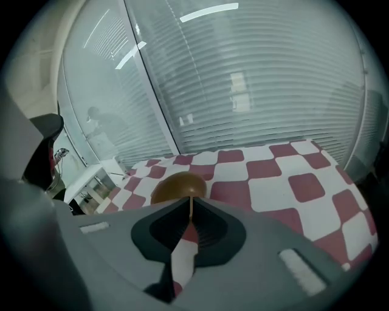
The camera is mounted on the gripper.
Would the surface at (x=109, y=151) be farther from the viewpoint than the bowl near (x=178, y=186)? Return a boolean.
true
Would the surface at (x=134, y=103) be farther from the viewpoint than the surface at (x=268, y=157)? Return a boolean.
true
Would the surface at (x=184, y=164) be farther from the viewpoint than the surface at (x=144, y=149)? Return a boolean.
false
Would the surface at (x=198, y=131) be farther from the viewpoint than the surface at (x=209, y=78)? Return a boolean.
true
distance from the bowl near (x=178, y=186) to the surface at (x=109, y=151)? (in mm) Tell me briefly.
Close to 767 millimetres.
